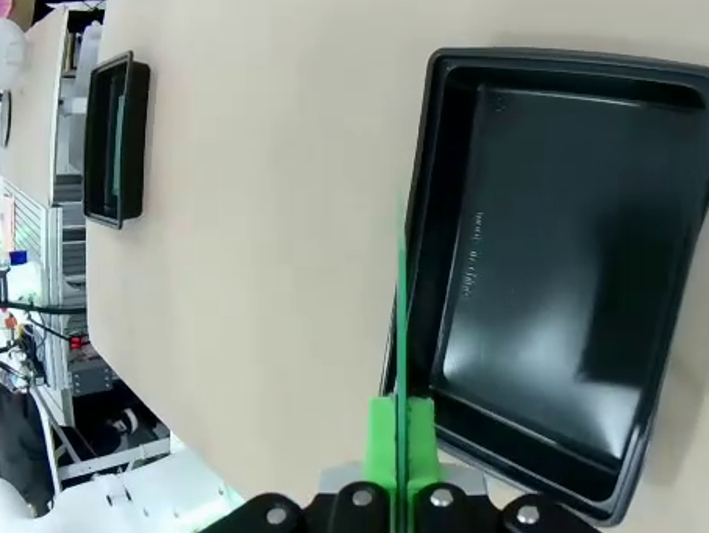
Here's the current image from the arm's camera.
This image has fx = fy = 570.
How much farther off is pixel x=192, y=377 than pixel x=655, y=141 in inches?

12.3 in.

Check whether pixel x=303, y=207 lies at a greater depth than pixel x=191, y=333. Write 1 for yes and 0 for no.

0

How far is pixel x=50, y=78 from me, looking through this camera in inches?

55.4 in.

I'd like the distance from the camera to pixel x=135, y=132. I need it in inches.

21.7 in.

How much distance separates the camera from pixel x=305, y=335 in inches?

15.2 in.

